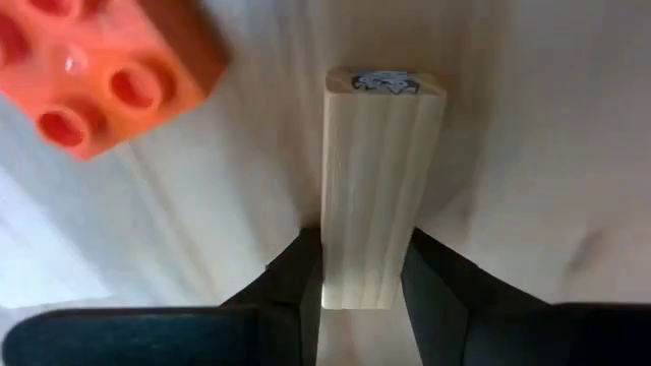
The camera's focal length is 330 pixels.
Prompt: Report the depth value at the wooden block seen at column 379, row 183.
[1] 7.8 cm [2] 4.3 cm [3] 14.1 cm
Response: 1

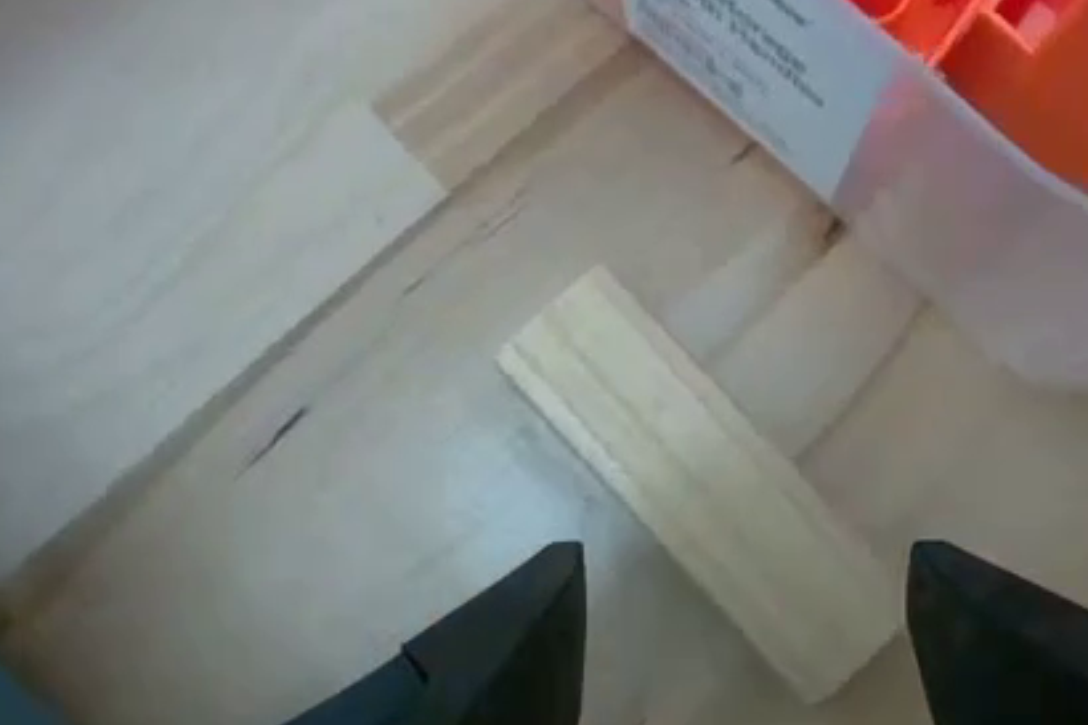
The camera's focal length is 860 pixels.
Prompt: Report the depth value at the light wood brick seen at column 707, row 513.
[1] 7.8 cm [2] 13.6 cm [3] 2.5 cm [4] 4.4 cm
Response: 2

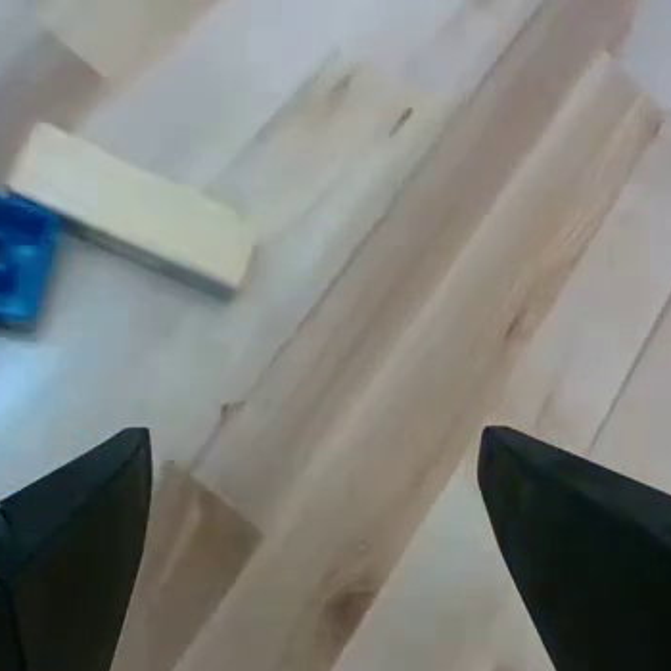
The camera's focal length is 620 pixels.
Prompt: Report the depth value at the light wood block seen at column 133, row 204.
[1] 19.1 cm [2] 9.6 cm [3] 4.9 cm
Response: 1

